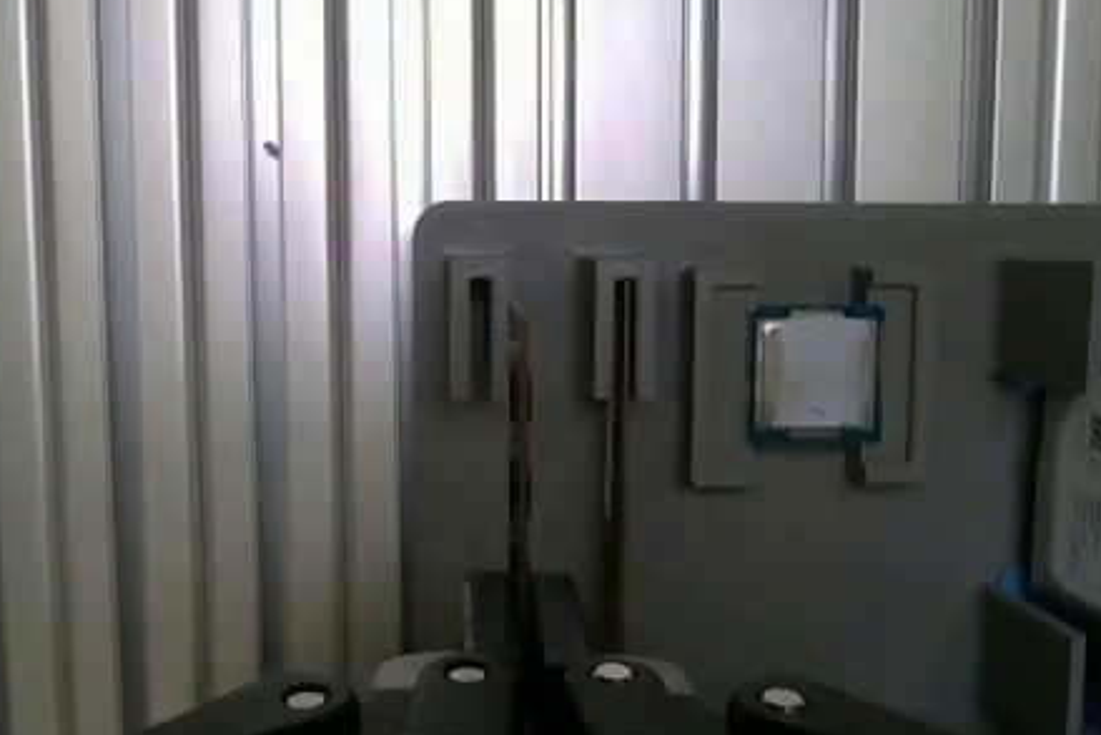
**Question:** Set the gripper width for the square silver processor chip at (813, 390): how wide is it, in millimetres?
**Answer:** 33 millimetres

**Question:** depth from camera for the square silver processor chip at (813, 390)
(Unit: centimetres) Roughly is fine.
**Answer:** 26 centimetres

